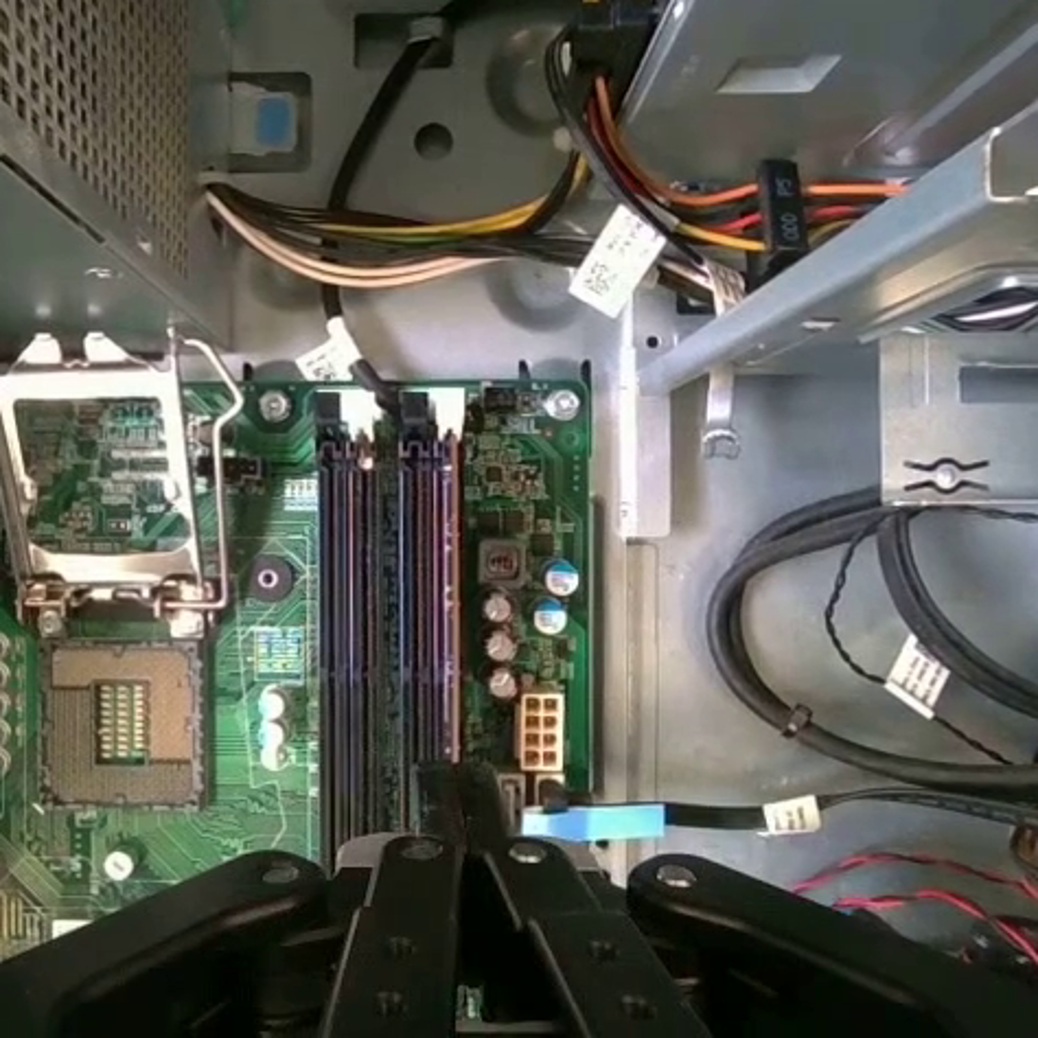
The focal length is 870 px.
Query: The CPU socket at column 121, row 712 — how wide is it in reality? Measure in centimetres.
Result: Approximately 4.1 cm.
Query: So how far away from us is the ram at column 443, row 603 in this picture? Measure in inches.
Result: Approximately 8.3 in.
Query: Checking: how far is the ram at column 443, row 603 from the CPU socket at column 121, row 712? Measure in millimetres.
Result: Approximately 87 mm.
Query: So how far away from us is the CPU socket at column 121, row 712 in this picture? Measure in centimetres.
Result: Approximately 22.0 cm.
